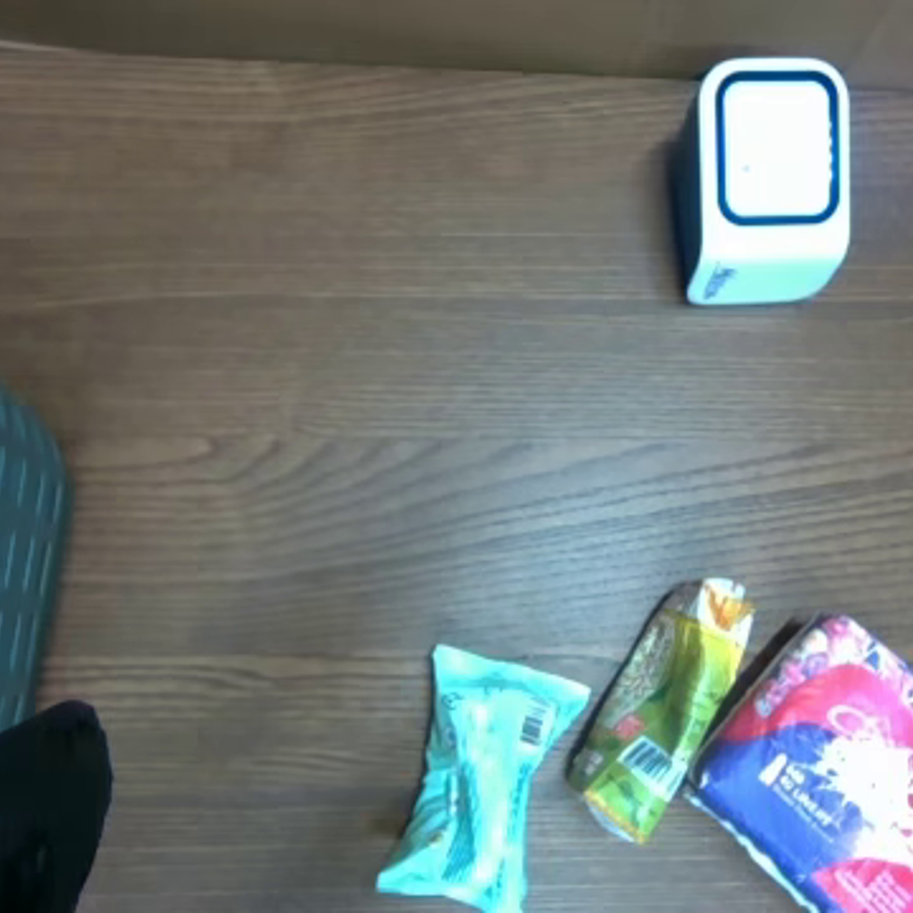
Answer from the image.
### The teal packet located at [508, 708] sits on which side of the fingers, left or right?
Left.

### If the end effector travels 0.1 m straight along where it's pointed, does it stop short of the green-yellow packet located at [678, 675]? Write 1 for yes and 0 for no.
1

### Along the gripper's pointing direction, would the teal packet located at [508, 708] lie beyond a 0.4 m advance? Write 1 for yes and 0 for no.
0

### How big is the sideways gap from the hand to the green-yellow packet located at [678, 675], and which way?
Right 0.076 m.

